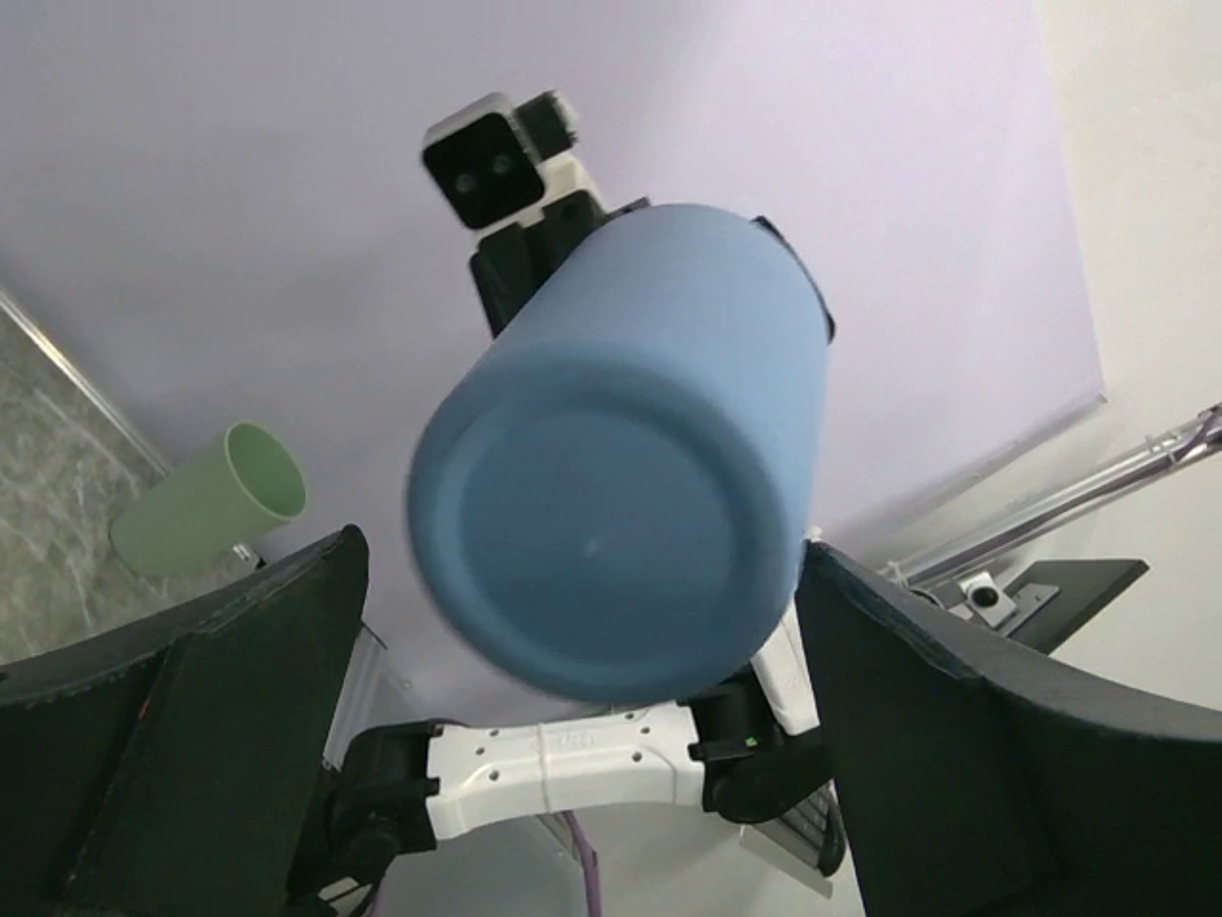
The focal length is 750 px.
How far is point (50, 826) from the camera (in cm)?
6.8
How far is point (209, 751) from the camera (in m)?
0.09
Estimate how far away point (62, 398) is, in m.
0.60
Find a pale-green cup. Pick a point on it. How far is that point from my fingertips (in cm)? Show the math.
Where the fingertips would meet: at (578, 552), depth ≈ 14.9 cm
Pale-green cup: at (212, 501), depth ≈ 54.7 cm
Ahead = object depth − fingertip depth = 54.7 − 14.9 = 39.8 cm
Right of the fingertips ≈ -28.6 cm
Down from the fingertips ≈ 1.0 cm
Total distance = √(ahead² + right² + down²) = √(39.8² + (-28.6)² + 1.0²) = 49.0 cm
